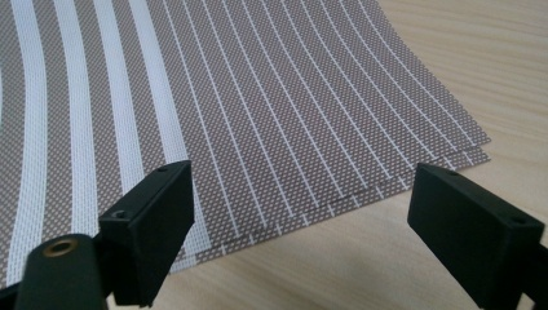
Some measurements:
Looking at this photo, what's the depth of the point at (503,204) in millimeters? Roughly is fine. 66 mm.
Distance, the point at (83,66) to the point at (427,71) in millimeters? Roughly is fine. 218 mm.
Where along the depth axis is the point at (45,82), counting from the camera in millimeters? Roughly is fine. 171 mm.
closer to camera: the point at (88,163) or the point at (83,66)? The point at (88,163).
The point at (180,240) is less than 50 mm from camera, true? No.
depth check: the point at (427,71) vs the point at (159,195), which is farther The point at (427,71).
